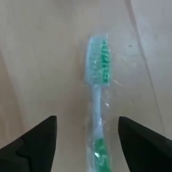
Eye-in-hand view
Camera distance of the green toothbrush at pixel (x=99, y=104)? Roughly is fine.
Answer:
around 12 centimetres
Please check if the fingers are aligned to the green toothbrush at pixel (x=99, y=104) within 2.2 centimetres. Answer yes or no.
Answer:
yes
